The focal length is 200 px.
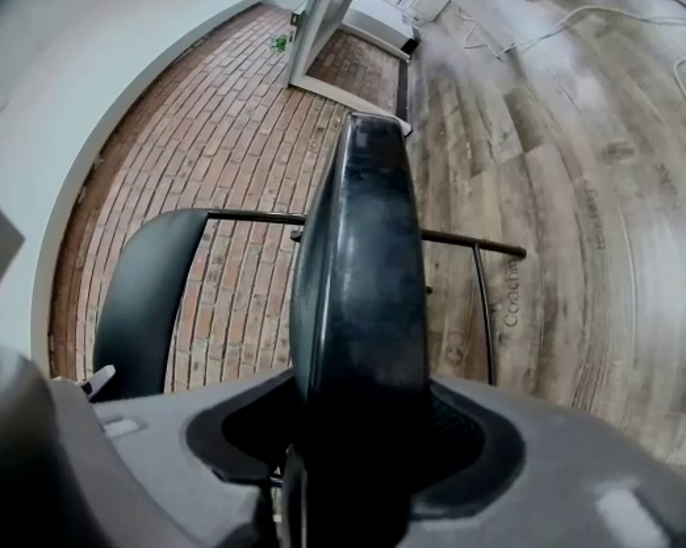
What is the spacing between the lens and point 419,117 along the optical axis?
94.0 cm

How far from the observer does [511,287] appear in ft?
1.329

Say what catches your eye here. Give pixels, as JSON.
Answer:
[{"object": "backrest", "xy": [147, 302]}, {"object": "thin frame tube", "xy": [456, 241]}]

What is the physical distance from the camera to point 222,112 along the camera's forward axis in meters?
0.688

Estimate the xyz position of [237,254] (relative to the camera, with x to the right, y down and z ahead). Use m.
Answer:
(-0.381, -0.070, 0.673)

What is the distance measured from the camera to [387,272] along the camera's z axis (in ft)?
0.323

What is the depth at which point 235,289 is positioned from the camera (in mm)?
660

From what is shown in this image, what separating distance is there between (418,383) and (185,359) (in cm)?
79.5

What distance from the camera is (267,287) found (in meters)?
0.701

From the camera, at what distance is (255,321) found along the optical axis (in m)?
0.673

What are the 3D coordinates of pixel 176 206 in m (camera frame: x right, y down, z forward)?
(-0.620, -0.247, 0.605)

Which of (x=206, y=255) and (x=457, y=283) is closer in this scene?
(x=457, y=283)

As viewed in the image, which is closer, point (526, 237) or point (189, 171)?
point (526, 237)

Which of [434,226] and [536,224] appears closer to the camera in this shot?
[536,224]

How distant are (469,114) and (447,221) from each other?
487 millimetres

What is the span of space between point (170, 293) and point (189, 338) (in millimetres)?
360

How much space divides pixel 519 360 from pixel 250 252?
2.843 feet

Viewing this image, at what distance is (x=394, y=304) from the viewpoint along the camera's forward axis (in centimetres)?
9.5
